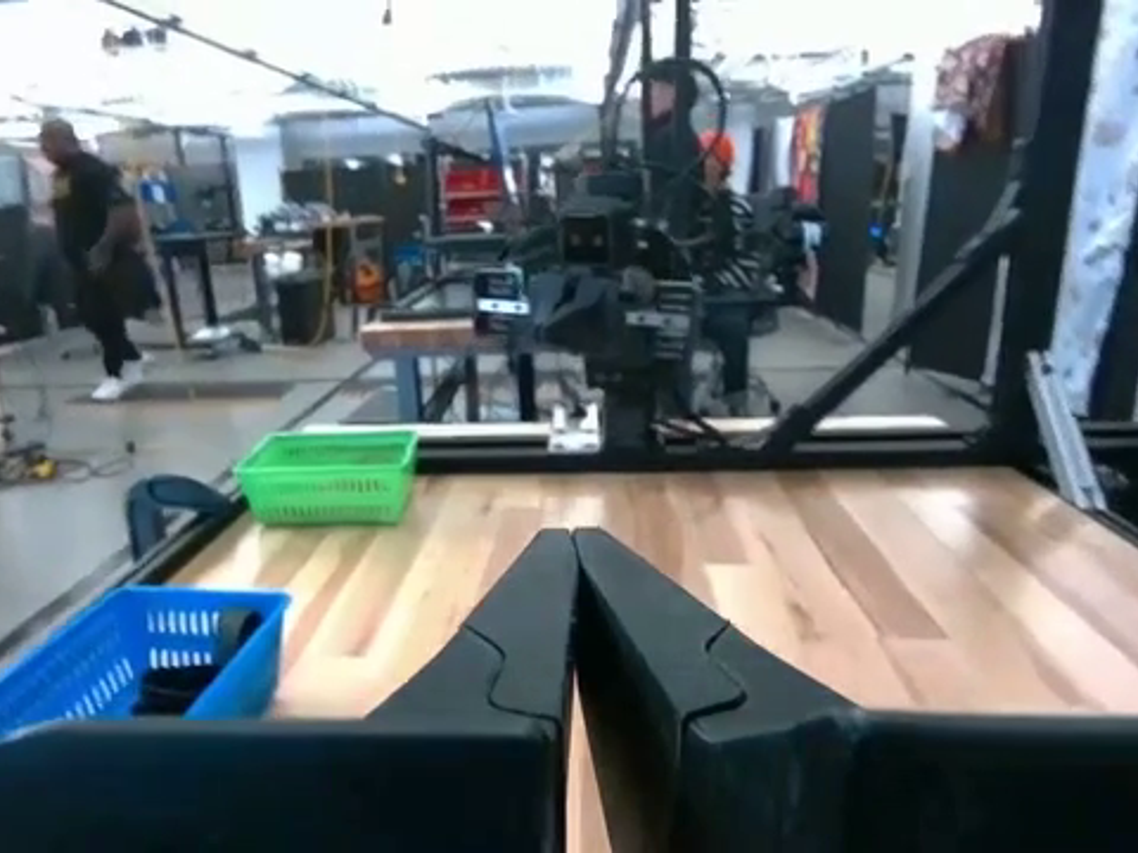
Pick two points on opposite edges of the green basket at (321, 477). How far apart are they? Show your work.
True span ≈ 14.7 cm
Opposite edges: (238, 478), (411, 478)
Apparent span = 411 - 238 = 173 px
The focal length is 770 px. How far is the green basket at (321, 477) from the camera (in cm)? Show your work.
Depth = focal length × true span / apparent span = 770 × 14.7 / 173 = 65.4 cm
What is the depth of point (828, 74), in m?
4.281
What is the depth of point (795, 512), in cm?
65.1
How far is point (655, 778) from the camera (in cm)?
6.8
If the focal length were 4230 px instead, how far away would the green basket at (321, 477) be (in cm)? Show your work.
Depth = focal length × true span / apparent span = 4230 × 14.7 / 173 = 359.4 cm
